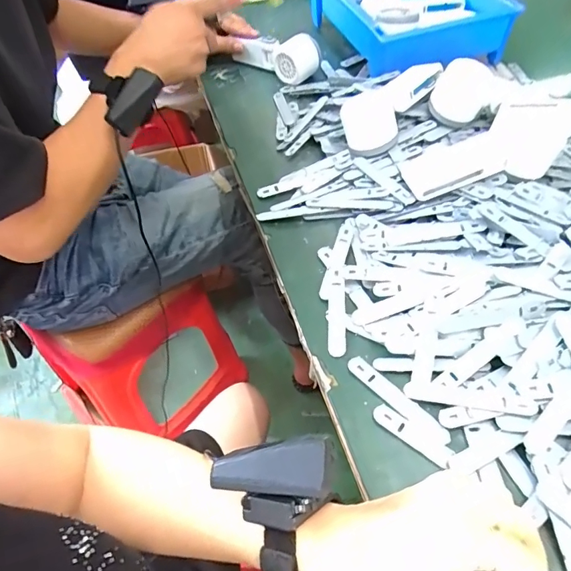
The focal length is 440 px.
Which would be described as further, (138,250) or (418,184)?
(138,250)

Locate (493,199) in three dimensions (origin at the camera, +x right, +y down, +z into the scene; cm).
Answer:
(21.0, -8.7, 44.7)

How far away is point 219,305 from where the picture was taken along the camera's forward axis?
1367 millimetres

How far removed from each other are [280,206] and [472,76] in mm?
273

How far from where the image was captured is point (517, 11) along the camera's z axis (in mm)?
622

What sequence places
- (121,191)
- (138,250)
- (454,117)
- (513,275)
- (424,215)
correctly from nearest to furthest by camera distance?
(513,275) < (424,215) < (454,117) < (138,250) < (121,191)

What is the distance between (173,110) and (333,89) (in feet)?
2.63

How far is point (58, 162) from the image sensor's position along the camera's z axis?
457 millimetres

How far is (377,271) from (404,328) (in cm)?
6.7

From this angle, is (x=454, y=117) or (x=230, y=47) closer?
(x=454, y=117)

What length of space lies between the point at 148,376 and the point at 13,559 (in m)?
1.05

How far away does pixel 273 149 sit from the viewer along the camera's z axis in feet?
1.93

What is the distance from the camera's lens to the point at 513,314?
0.37 metres

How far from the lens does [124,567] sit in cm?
21.0

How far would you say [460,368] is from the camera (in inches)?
14.37

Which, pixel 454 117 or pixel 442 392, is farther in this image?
pixel 454 117

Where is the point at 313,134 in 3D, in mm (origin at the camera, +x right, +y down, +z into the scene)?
(37, -198, 580)

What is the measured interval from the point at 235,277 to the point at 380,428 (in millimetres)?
1031

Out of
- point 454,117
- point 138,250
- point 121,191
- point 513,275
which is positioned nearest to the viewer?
point 513,275

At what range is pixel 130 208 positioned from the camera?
26.60 inches

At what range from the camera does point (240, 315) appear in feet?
4.43

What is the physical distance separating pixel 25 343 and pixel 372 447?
62.7cm

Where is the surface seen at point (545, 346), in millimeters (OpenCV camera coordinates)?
(207, 49, 351)
